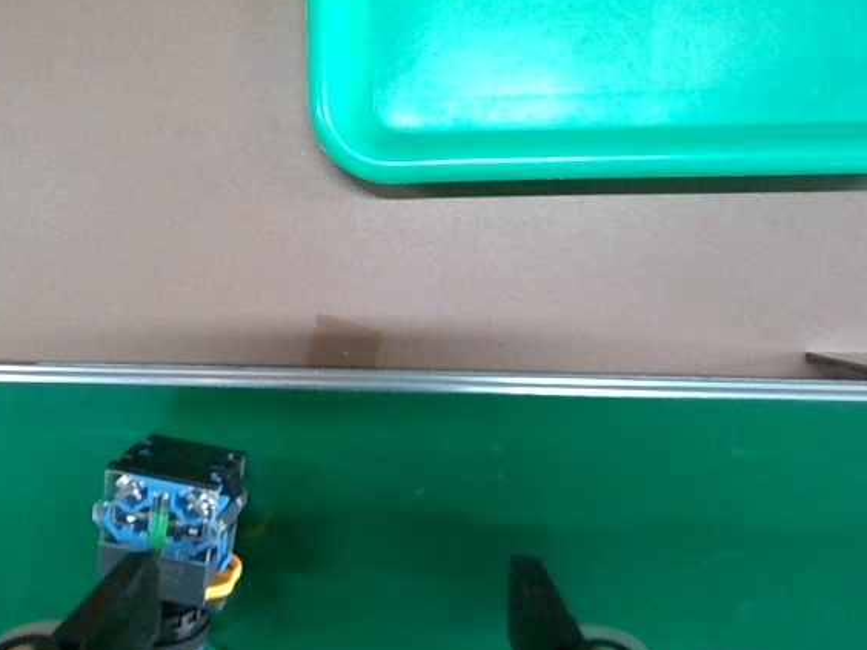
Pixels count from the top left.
Looking at the image, how far left or right of the fingertips is the green tray at pixel <445, 82>? 37 millimetres to the right
how far ahead along the gripper direction is the green tray at pixel <445, 82> Around 87 millimetres
End effector frame, image vertical: up or down toward the green tray at pixel <445, 82>? Up
